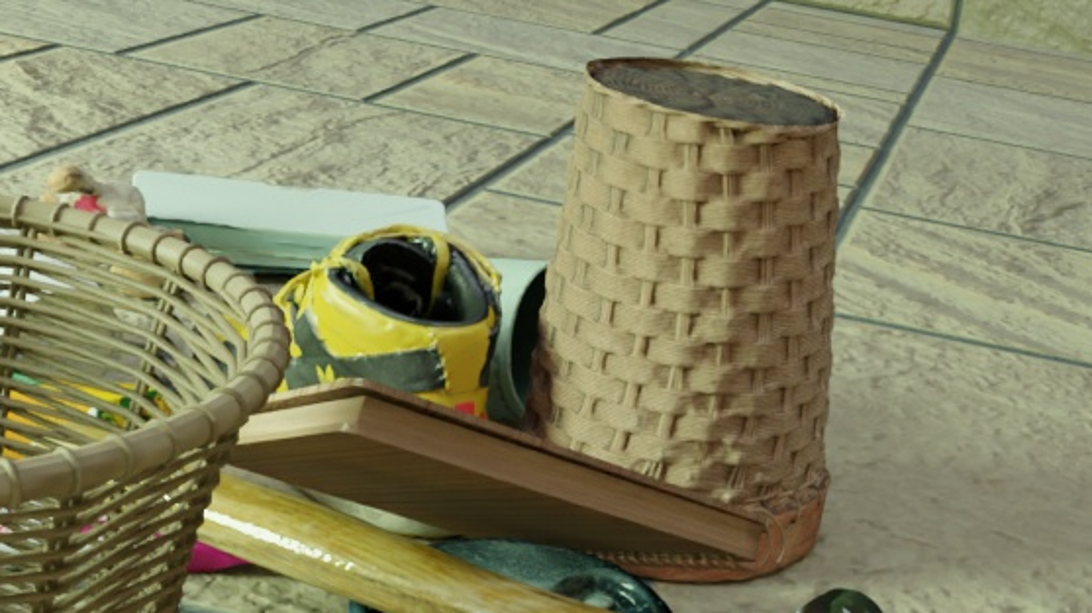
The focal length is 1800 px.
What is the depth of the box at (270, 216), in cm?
113.3
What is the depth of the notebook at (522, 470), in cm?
68.7
